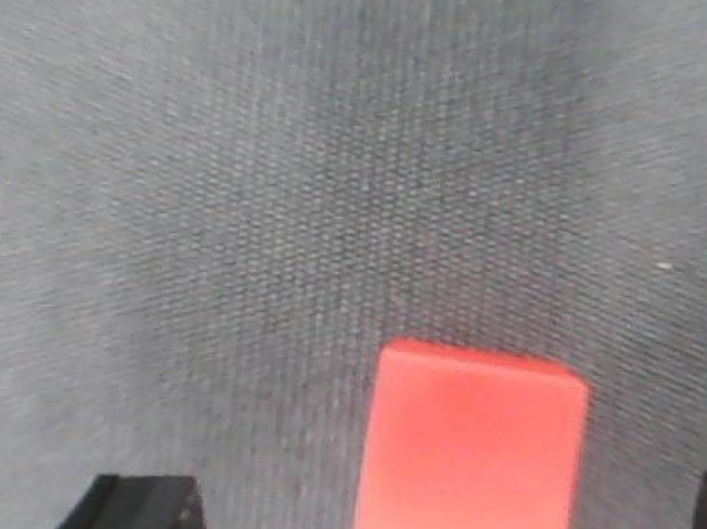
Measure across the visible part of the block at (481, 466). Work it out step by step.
Real span: about 3.5 cm
Edges: (363, 449), (576, 480)
Span in pixels = sqrt((576 - 363)^2 + (480 - 449)^2) = 215 px
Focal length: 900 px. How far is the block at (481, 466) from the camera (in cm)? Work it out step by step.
Distance = focal length * real span / span in pixels = 900 * 3.5 / 215 = 14.7 cm
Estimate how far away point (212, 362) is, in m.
0.180
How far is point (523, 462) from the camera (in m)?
0.147
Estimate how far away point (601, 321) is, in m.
0.181
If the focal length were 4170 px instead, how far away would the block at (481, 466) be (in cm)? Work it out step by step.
Distance = focal length * real span / span in pixels = 4170 * 3.5 / 215 = 67.9 cm
